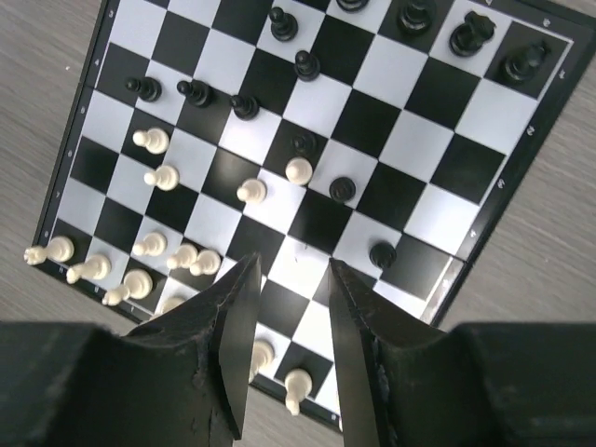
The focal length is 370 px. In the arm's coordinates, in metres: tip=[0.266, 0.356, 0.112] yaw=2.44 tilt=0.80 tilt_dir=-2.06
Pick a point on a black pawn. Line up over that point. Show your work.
Black pawn: at (284, 25)
Spot straight below the gripper: (320, 240)
Gap right in the image ≈ -0.019 m
Gap up in the image ≈ 0.122 m
Image right, in the arm's axes = (cos(yaw), sin(yaw)) = (cos(2.44), sin(2.44)) = (-0.764, 0.645)
Image up, in the arm's axes = (-sin(yaw), cos(yaw)) = (-0.645, -0.764)
Move = gap right · image right + gap up · image up = -0.019 · (-0.764, 0.645) + 0.122 · (-0.645, -0.764) = (-0.064, -0.105) m
Goal = tip + move = (0.266, 0.356) + (-0.064, -0.105) = (0.202, 0.251) m
Length of the move = √((-0.064)² + (-0.105)²) = 0.123 m
Lined up before moving (within 0.02 m)? 0.123 ≥ 0.02, so no
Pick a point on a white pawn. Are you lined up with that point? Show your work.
White pawn: at (59, 250)
Spot straight below the gripper: (320, 240)
Gap right in the image ≈ -0.182 m
Gap up in the image ≈ -0.012 m
Image right, in the arm's axes = (cos(yaw), sin(yaw)) = (cos(2.44), sin(2.44)) = (-0.764, 0.645)
Image up, in the arm's axes = (-sin(yaw), cos(yaw)) = (-0.645, -0.764)
Move = gap right · image right + gap up · image up = -0.182 · (-0.764, 0.645) + (-0.012) · (-0.645, -0.764) = (0.147, -0.108) m
Goal = tip + move = (0.266, 0.356) + (0.147, -0.108) = (0.413, 0.248) m
Length of the move = √(0.147² + (-0.108)²) = 0.182 m
Lined up (within 0.02 m)? 0.182 ≥ 0.02, so no
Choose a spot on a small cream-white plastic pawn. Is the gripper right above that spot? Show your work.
Small cream-white plastic pawn: at (299, 382)
Spot straight below the gripper: (320, 240)
Gap right in the image ≈ -0.012 m
Gap up in the image ≈ -0.091 m
Image right, in the arm's axes = (cos(yaw), sin(yaw)) = (cos(2.44), sin(2.44)) = (-0.764, 0.645)
Image up, in the arm's axes = (-sin(yaw), cos(yaw)) = (-0.645, -0.764)
Move = gap right · image right + gap up · image up = -0.012 · (-0.764, 0.645) + (-0.091) · (-0.645, -0.764) = (0.068, 0.062) m
Goal = tip + move = (0.266, 0.356) + (0.068, 0.062) = (0.334, 0.418) m
Length of the move = √(0.068² + 0.062²) = 0.092 m
Lined up (within 0.02 m)? 0.092 ≥ 0.02, so no
